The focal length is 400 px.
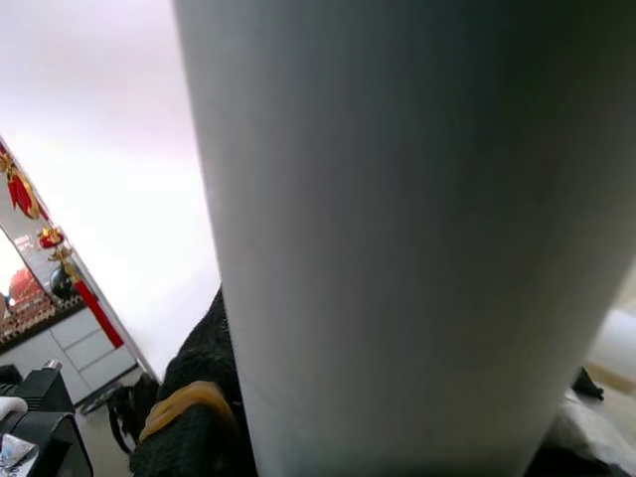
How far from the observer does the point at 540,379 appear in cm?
6.2

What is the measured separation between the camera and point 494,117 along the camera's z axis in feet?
0.150

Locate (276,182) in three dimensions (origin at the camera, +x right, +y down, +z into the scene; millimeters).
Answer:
(-5, -7, 54)

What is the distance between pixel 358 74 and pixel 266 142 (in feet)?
0.048

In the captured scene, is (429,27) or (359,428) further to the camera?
(359,428)

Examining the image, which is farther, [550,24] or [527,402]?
[527,402]

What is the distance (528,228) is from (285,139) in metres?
0.033

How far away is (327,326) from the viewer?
0.189 feet

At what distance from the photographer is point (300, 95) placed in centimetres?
5.0

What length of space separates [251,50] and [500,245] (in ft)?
0.131

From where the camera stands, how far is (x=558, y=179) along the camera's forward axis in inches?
1.91

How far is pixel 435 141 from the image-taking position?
47mm

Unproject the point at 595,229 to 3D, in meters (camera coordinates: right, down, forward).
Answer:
(0.037, -0.001, 0.053)

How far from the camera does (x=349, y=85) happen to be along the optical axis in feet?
0.155

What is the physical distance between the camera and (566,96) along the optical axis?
0.149 ft

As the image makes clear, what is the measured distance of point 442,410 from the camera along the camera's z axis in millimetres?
62

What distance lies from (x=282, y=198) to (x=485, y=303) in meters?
0.031

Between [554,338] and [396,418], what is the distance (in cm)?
2.6

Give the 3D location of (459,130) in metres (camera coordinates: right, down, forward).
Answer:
(0.016, -0.012, 0.046)

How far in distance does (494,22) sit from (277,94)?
0.026m

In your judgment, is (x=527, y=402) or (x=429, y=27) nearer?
(x=429, y=27)
